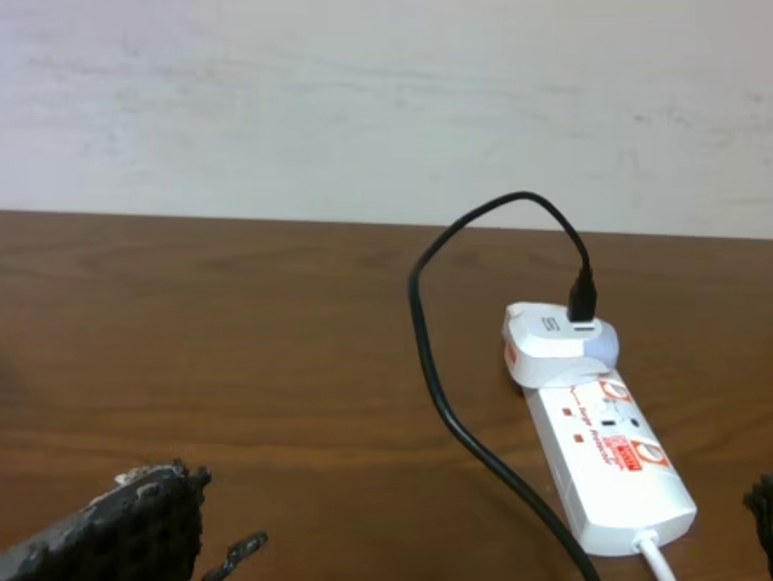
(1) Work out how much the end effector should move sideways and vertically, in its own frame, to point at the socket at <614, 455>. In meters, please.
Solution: It's 0.079 m right and 0.130 m down in the gripper's frame.
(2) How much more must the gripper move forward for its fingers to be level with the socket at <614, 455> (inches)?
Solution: Roughly 7.0 in.
